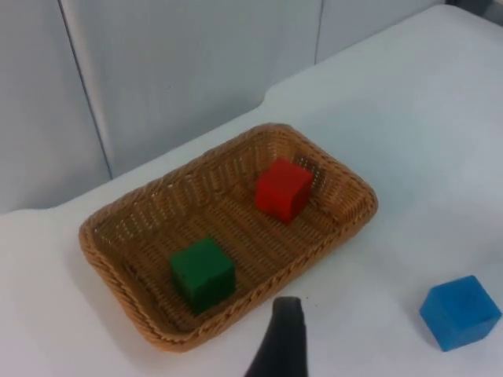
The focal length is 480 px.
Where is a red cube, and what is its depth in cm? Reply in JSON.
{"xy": [284, 189], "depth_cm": 54.9}
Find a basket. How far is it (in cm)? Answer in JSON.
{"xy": [86, 240], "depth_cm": 49.5}
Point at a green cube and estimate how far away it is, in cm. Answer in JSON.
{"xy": [202, 273], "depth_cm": 47.2}
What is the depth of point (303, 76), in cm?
81.7
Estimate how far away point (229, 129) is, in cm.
71.8
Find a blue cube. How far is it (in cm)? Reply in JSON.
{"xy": [460, 311], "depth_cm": 46.5}
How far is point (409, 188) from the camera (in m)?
0.642
